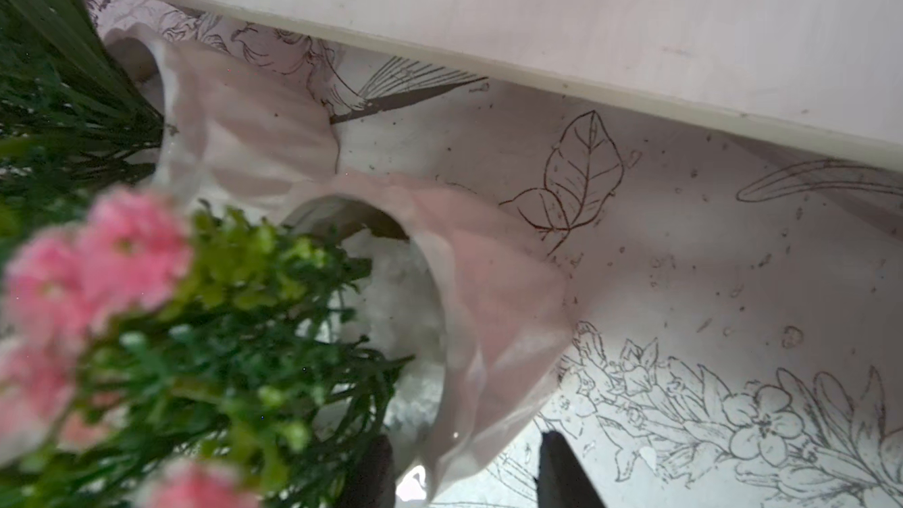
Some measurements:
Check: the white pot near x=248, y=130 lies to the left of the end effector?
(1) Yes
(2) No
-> 1
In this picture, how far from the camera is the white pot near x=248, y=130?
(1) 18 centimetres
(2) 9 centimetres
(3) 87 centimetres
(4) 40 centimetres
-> 1
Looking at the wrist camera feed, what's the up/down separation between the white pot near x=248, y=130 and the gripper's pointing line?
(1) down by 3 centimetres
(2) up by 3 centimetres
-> 2
